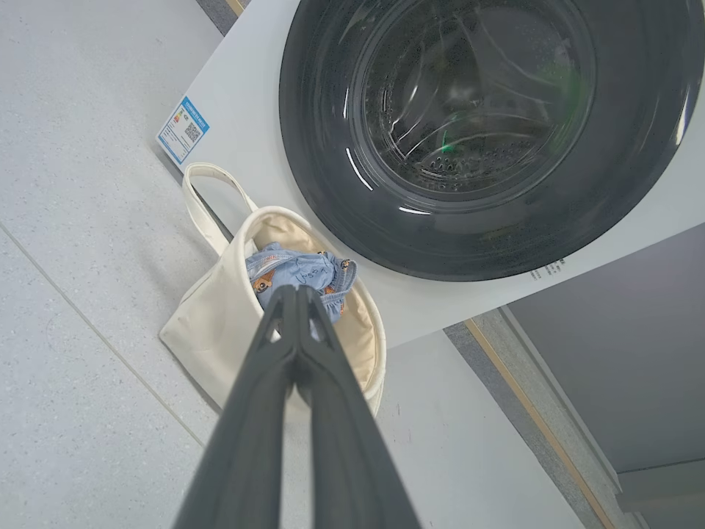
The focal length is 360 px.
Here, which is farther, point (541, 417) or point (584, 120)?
point (541, 417)

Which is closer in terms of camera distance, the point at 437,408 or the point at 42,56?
the point at 42,56

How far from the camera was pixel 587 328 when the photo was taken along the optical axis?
1.605 m

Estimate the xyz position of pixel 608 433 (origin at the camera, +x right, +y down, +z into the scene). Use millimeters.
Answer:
(1136, 753, 1742)

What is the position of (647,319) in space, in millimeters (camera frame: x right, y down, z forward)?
(1127, 210, 1510)

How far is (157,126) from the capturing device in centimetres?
74.2

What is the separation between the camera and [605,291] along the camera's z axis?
5.009ft

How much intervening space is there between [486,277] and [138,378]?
52.1 cm

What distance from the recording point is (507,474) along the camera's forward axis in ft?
4.273

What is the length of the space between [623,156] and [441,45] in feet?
0.858

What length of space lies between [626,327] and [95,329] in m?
1.804

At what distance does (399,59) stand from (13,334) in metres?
0.616

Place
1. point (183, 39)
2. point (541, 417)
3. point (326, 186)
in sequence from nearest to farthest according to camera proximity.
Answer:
point (326, 186)
point (183, 39)
point (541, 417)

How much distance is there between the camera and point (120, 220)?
0.567 meters

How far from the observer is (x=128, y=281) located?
1.738ft

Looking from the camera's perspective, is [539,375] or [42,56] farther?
[539,375]

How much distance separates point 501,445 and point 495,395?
0.198 metres

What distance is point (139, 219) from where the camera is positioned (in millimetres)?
598

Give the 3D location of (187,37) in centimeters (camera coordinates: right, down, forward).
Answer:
(-49.5, -68.9, 101.9)

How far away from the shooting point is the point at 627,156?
45.1 centimetres

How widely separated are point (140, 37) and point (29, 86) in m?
0.412

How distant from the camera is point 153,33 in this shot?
89.2 centimetres

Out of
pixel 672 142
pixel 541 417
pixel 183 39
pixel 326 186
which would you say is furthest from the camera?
pixel 541 417
